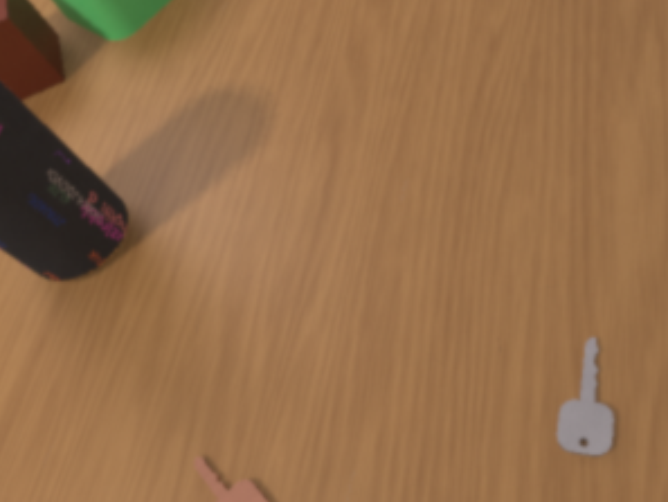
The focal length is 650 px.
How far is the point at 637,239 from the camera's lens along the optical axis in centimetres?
30.8

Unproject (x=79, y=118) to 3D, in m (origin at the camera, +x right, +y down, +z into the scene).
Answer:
(-0.175, -0.092, 0.488)

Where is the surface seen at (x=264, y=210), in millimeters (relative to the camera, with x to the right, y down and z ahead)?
(-39, -23, 393)

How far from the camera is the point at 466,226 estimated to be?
0.34 metres

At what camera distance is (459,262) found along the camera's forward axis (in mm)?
333

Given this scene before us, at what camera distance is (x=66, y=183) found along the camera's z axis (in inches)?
14.48

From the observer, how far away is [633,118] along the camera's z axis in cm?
34.5

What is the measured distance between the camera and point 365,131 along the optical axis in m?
0.40

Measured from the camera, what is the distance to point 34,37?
1.637 feet

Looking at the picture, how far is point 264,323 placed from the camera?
1.154 feet

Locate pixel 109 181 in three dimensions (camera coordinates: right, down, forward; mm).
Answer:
(-143, -44, 446)

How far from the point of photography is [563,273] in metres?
0.31
